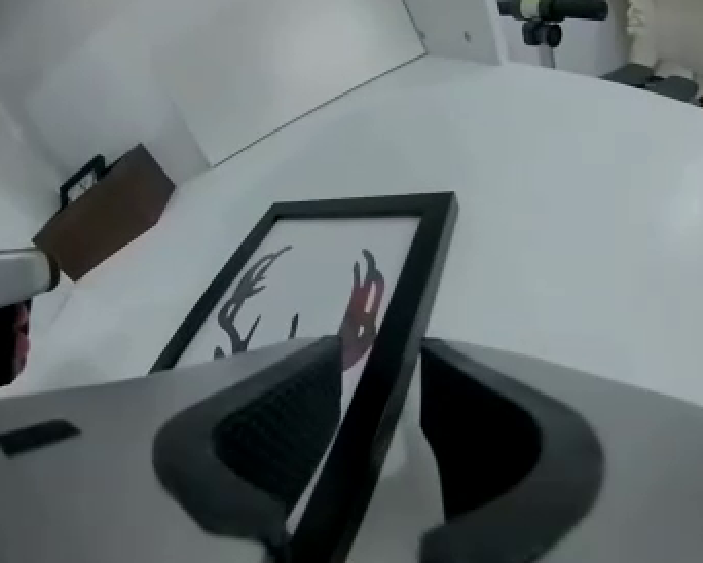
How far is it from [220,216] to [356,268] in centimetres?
21.8

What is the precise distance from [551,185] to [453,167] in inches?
2.86

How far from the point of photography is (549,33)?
289 millimetres

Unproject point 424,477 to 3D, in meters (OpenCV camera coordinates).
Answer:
(0.023, 0.069, 0.104)

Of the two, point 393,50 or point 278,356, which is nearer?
point 278,356

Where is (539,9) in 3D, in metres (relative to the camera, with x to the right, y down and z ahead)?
(0.266, -0.369, 0.276)

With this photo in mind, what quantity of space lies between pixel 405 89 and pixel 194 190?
1.114 ft

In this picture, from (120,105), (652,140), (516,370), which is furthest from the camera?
(120,105)

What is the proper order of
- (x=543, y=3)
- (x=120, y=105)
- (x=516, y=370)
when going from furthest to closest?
1. (x=120, y=105)
2. (x=543, y=3)
3. (x=516, y=370)

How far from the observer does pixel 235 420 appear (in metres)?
0.064

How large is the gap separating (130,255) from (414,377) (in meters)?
0.416

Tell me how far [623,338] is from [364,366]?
0.333 feet

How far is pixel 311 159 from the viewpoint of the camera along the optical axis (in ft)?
1.028

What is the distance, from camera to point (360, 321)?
149mm

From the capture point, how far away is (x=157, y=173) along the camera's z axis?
0.451m

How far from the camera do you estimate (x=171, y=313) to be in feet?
0.825

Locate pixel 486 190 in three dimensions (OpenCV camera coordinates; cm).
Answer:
(8.3, -5.3, 17.3)

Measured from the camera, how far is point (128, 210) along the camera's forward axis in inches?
15.10

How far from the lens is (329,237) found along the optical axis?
0.645 feet

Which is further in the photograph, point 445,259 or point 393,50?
point 393,50

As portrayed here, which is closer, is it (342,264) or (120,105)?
(342,264)

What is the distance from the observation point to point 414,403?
0.401ft

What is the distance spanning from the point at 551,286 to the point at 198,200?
417 mm
